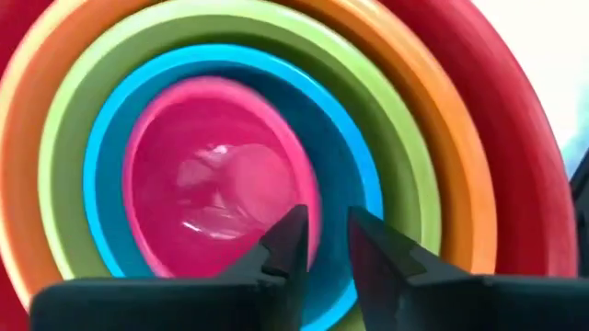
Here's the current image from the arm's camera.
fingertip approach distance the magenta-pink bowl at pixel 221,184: 2 in
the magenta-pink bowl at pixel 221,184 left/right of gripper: Left
